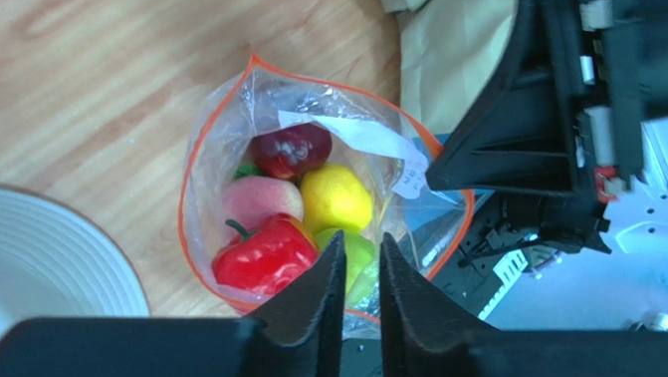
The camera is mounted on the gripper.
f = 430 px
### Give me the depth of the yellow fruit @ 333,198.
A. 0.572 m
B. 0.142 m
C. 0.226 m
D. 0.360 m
D

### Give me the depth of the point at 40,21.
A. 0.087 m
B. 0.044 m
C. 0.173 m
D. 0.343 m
D

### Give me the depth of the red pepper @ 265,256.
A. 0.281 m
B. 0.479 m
A

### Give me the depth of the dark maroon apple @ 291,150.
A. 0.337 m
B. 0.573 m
A

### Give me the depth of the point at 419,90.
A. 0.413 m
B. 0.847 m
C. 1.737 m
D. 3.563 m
A

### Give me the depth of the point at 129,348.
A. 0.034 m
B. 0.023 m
A

